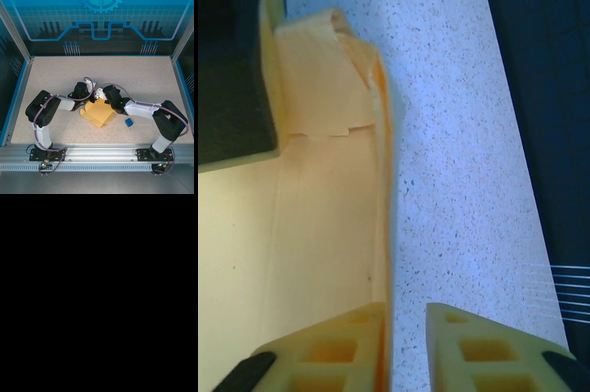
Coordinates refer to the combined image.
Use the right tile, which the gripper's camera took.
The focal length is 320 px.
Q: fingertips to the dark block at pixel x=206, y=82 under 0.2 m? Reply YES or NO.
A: YES
